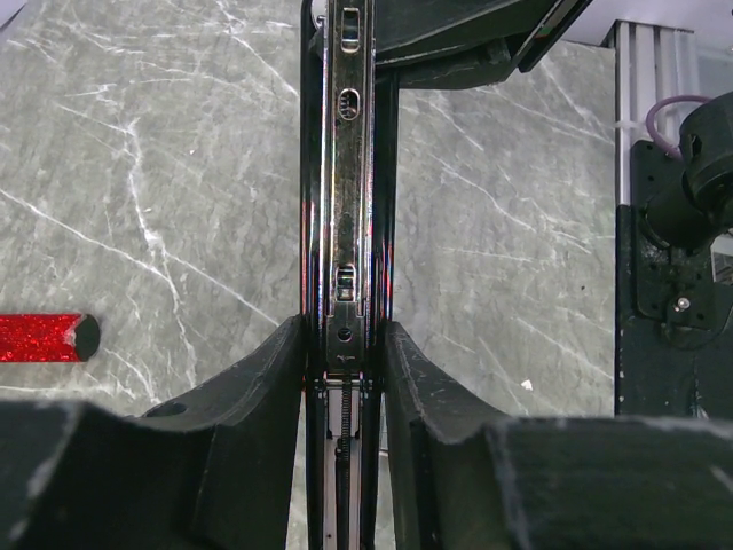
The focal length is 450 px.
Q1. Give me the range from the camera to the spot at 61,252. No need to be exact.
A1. about 16in

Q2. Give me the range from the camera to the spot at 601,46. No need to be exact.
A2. about 23in

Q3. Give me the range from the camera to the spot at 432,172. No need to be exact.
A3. about 18in

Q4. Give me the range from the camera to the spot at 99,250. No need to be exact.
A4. about 16in

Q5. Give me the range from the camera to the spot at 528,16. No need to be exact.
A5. about 6in

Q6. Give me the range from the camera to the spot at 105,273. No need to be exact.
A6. about 16in

